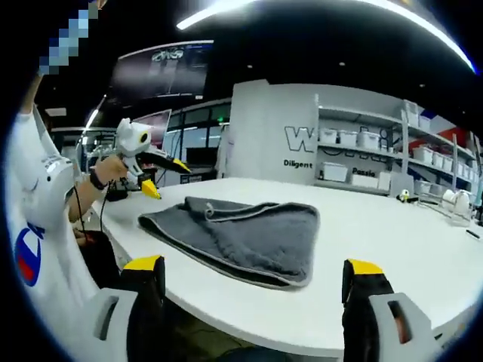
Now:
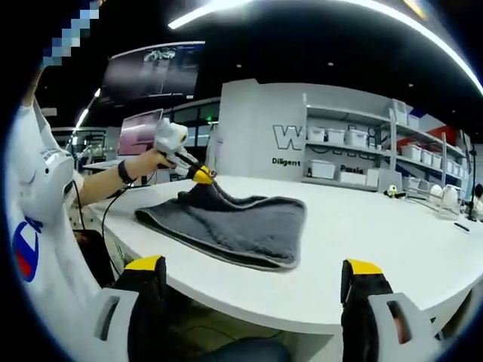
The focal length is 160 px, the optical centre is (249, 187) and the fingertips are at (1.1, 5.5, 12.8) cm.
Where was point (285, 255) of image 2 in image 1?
[297, 271]
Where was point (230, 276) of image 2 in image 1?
[236, 294]
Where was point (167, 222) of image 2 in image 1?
[172, 230]
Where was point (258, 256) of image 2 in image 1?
[267, 273]
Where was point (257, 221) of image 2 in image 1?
[267, 230]
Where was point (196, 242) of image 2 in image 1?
[202, 255]
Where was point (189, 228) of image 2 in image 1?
[194, 239]
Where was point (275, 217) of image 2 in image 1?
[287, 226]
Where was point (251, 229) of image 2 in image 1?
[260, 240]
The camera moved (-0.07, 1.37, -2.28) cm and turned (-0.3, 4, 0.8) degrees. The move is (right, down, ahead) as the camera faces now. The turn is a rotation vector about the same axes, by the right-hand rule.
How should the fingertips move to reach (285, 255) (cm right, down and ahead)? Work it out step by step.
Same point in image 1: (297, 271)
Lens distortion: too large to triangulate
Depth by eye ≈ 22.1 cm
Right of the camera ≈ 5.4 cm
Down from the camera ≈ 10.1 cm
Offset = (right, down, depth) − fingertips = (5.4, 10.1, 22.1) − (1.1, 5.5, 12.8) = (4.3, 4.6, 9.3) cm
Between the fingers? no
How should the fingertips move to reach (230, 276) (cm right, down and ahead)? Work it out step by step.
Same point in image 1: (236, 294)
Lens distortion: too large to triangulate
Depth by eye ≈ 18.5 cm
Right of the camera ≈ -2.5 cm
Down from the camera ≈ 11.6 cm
Offset = (right, down, depth) − fingertips = (-2.5, 11.6, 18.5) − (1.1, 5.5, 12.8) = (-3.6, 6.1, 5.7) cm
Between the fingers? no
